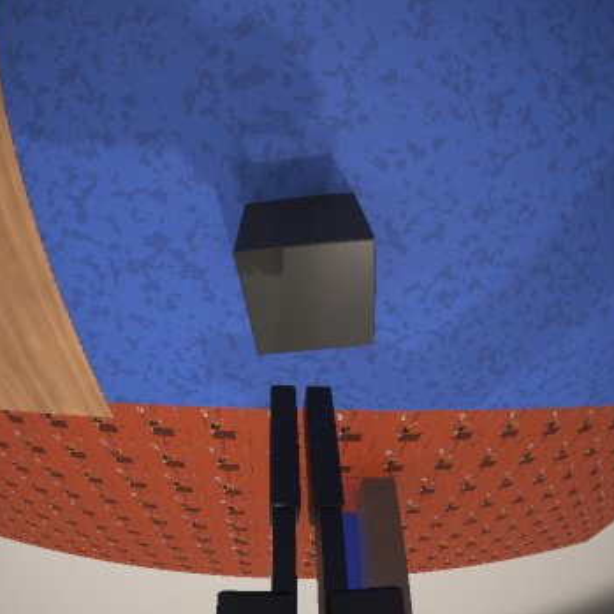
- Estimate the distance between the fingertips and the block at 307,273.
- 5.4 centimetres.
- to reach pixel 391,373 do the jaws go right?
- Yep.
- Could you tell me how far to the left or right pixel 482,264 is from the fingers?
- Right: 11.0 centimetres.
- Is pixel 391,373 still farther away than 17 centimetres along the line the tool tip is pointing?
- Nope.
